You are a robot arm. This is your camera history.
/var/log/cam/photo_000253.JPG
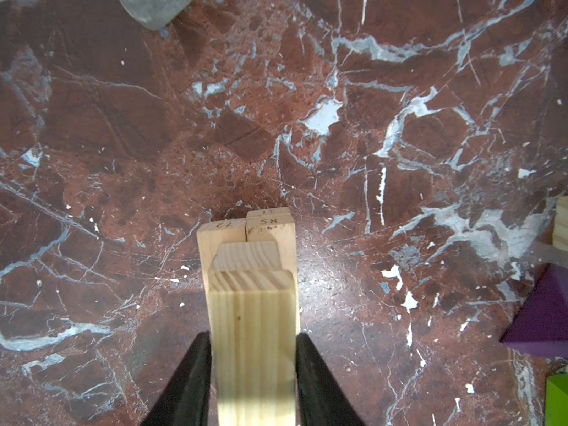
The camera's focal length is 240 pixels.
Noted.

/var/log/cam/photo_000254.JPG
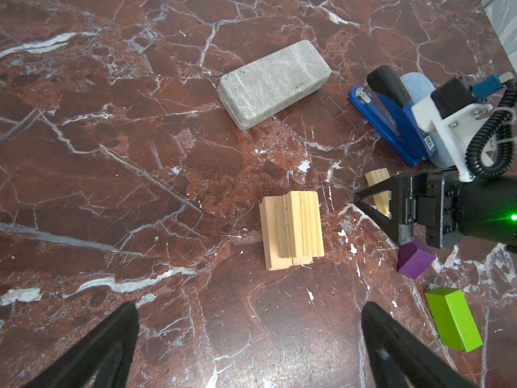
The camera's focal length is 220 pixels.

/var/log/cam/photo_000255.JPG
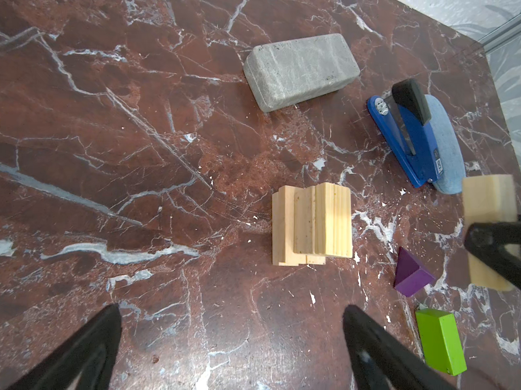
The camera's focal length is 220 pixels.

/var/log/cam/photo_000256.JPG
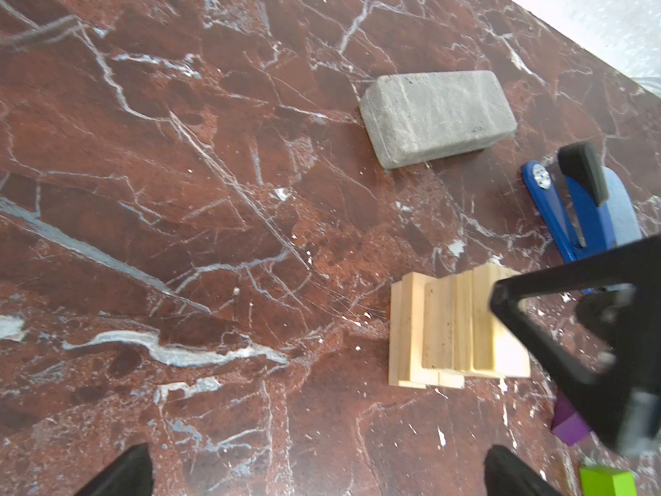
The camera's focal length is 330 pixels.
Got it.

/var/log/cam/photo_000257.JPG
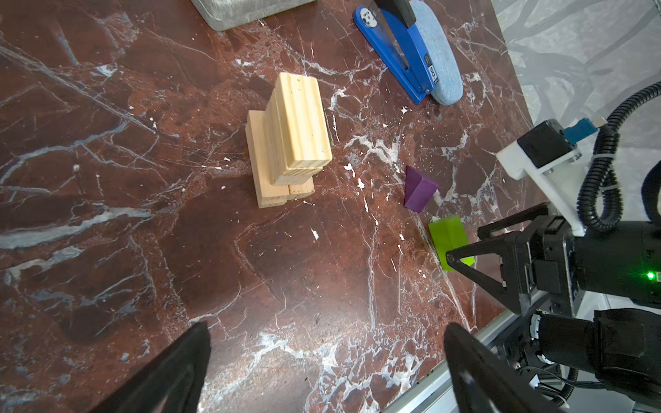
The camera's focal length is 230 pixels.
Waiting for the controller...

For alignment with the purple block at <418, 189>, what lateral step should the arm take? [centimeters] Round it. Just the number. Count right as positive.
12
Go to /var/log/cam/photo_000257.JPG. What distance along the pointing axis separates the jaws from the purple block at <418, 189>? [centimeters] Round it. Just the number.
21
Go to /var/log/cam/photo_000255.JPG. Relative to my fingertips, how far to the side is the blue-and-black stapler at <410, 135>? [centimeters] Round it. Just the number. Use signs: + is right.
27
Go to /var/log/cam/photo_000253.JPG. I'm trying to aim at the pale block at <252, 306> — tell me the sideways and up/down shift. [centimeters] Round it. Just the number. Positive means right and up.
(0, 3)
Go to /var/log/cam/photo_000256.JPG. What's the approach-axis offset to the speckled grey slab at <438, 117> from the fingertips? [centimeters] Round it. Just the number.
26
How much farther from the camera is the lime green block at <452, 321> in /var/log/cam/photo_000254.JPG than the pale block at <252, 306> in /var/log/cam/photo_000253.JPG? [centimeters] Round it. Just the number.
19
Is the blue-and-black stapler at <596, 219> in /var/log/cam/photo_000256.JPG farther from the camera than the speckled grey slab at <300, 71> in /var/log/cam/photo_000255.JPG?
Yes
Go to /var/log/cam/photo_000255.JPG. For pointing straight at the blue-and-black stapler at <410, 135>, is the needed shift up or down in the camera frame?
up
